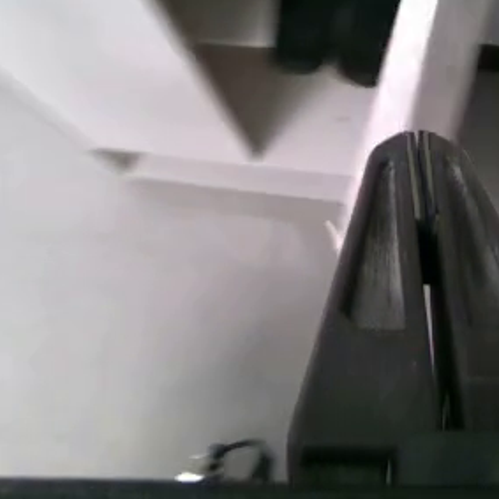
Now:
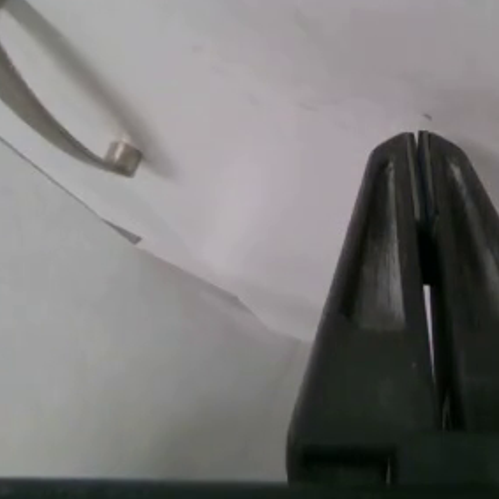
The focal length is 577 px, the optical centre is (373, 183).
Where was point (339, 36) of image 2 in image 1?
out of view
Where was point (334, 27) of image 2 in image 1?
out of view
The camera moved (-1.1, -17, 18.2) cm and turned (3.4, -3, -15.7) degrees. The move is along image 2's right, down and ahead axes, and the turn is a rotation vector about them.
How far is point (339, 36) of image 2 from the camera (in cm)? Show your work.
Match in image 1: out of view, so can't triangulate
Depth ≈ 19.2 cm
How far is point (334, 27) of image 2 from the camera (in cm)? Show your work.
Match in image 1: out of view, so can't triangulate
Depth ≈ 18.8 cm
